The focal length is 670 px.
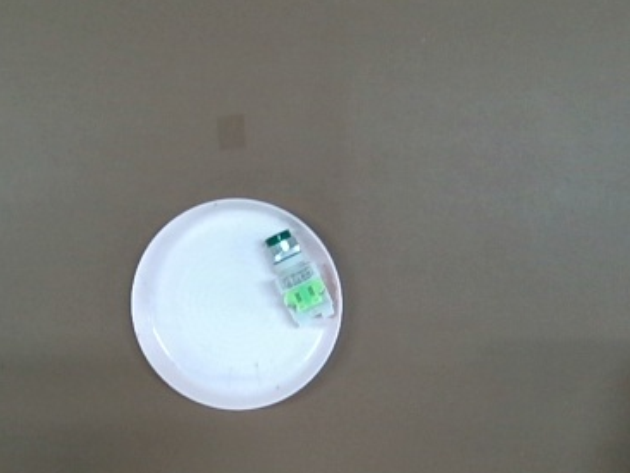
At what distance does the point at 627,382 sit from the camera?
60.0cm

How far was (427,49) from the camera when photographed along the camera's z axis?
59.8 cm

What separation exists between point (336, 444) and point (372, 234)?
191 millimetres

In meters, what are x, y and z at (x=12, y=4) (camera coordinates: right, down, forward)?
(-0.269, -0.206, 0.588)

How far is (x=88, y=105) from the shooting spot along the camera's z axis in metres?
0.589

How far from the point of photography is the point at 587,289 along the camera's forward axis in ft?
1.969

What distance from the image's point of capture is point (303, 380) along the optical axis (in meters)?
0.582

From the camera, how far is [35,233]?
0.586 meters

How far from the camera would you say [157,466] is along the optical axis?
1.926 feet

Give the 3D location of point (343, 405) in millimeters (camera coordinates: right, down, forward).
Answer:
(25, 152, 594)

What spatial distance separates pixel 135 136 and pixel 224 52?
0.352 ft

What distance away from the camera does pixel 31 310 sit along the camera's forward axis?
23.04 inches

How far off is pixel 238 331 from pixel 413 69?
27.3 cm

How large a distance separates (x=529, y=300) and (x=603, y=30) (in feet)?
0.770

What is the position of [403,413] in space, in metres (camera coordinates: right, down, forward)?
(0.079, 0.159, 0.595)

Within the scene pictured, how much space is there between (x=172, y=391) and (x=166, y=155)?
0.696 feet

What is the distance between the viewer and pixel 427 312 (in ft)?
1.958

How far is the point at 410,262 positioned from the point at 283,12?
0.243 metres
